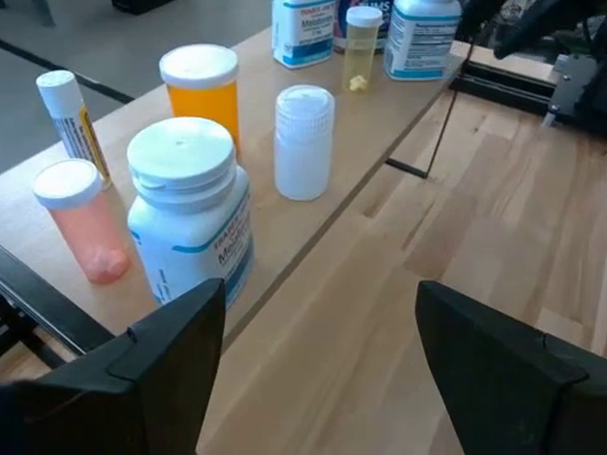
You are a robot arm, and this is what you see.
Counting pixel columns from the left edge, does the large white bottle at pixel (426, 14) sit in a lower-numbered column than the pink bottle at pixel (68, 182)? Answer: no
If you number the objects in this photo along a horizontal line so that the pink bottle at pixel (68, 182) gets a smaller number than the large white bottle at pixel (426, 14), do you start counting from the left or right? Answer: left
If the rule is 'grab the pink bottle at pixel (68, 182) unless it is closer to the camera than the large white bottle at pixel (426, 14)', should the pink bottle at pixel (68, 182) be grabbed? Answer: no
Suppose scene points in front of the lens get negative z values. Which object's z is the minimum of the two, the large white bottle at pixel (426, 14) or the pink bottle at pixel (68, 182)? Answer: the large white bottle
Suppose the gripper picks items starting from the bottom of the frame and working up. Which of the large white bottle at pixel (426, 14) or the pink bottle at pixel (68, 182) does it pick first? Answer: the pink bottle
